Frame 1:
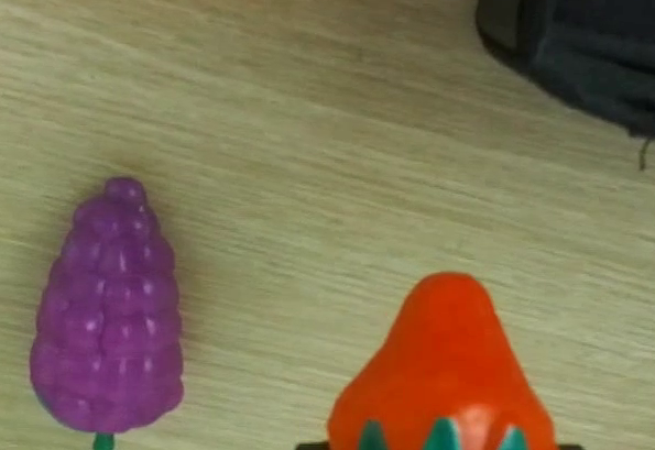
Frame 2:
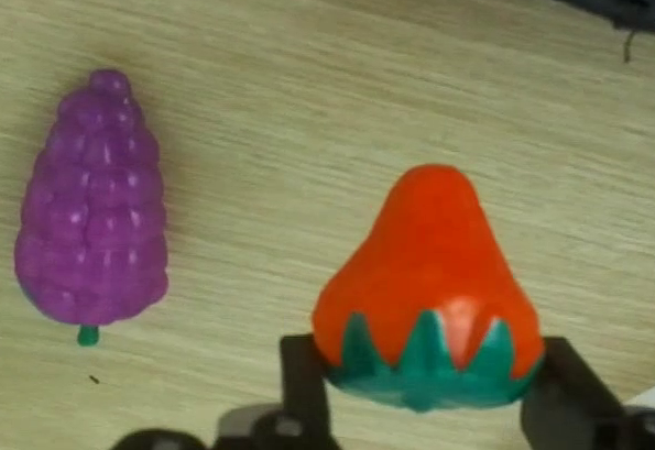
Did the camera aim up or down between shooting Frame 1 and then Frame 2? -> down
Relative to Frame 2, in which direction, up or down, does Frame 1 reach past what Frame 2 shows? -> up
